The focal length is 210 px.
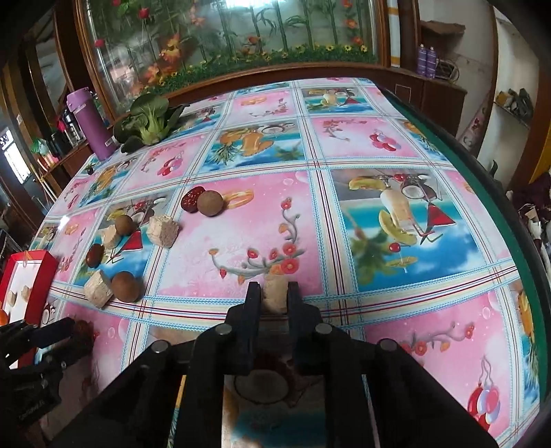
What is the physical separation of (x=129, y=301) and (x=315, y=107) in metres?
0.380

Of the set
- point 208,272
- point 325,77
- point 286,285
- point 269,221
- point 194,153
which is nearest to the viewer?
point 286,285

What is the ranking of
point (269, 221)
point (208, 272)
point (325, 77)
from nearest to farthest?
point (208, 272) < point (269, 221) < point (325, 77)

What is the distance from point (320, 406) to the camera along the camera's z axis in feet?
0.269

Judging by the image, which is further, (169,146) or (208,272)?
(169,146)

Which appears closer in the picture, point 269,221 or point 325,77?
point 269,221

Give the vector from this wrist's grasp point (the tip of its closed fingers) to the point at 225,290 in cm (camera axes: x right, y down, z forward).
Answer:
(-3.3, 0.2, 0.7)

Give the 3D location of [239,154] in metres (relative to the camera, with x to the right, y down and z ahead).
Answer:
(-0.041, -0.095, 0.244)

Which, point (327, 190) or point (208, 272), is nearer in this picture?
point (208, 272)

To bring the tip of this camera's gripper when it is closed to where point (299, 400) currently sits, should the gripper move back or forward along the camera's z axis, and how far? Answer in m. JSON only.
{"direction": "back", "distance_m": 0.043}

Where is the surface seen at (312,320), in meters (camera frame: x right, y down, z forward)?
(0.018, 0.038, 0.087)

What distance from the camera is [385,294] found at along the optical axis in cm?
11.6

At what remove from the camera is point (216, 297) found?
0.134 meters

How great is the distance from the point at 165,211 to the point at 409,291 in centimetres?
22.6

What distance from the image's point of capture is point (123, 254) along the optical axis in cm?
17.2

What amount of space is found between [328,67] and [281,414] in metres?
1.300

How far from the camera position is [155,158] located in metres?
0.297

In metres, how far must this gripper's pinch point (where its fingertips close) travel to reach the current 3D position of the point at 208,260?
0.058

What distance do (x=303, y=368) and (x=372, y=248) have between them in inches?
3.99

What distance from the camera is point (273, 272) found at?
0.460ft

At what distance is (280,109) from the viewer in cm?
33.4

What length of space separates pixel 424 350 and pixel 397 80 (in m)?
1.366

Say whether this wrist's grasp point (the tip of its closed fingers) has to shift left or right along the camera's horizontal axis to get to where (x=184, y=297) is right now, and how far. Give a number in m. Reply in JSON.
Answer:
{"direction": "left", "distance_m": 0.064}

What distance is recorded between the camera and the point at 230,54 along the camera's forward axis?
0.870 m

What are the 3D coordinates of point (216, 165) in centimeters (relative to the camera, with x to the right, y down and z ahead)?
(-6.7, -8.0, 23.7)

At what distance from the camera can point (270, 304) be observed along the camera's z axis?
0.117 metres

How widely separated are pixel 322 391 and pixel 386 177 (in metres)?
0.189
